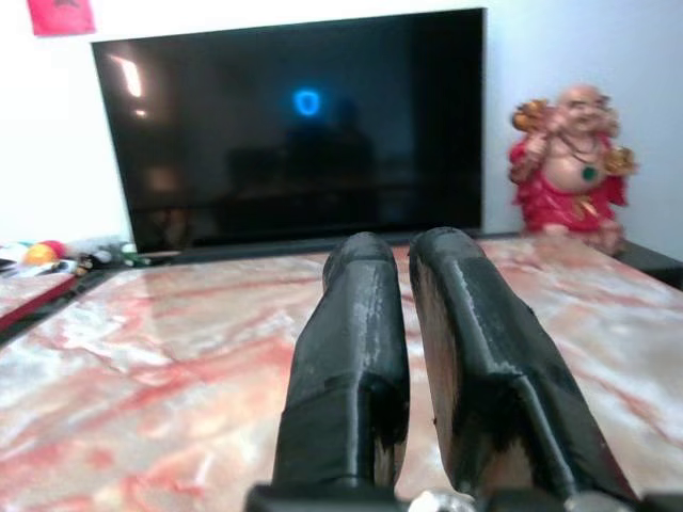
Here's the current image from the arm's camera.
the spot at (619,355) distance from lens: 0.416 metres.
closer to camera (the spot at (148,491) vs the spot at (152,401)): The spot at (148,491).
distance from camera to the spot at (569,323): 0.490 metres.
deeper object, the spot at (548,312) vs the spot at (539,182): The spot at (539,182).
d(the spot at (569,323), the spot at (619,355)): 0.077 metres.
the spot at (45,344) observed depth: 0.509 metres.
